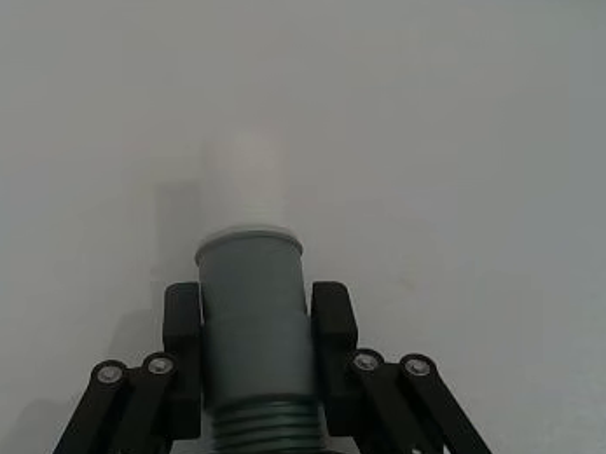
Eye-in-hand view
Prompt: How far does the spot at x=290, y=121 sit from the spot at x=72, y=355 in cm? Leave out the unit.
Response: 9.3

Prompt: Would you say the spot at x=72, y=355 sits under 13 centimeters away from the camera? Yes or no?
Response: No.

Prompt: closest to cam between the spot at x=416, y=261 and the spot at x=477, y=61?
Response: spot at x=416, y=261

Prompt: Tell me the distance between the camera and the spot at x=336, y=180. In cm, please. Leave out the unit.
Response: 20.3

Prompt: Please report the distance between the lens and the spot at x=535, y=315. In cm, please. Leave out the unit.
Response: 19.4

Prompt: How far is the spot at x=262, y=56 from me, looking through this camera in cm? Leave out the unit.
Response: 22.0

Prompt: Length of the straight line joining the spot at x=477, y=61 and the spot at x=262, y=56 in cm? Leave out the unit.
Response: 7.1

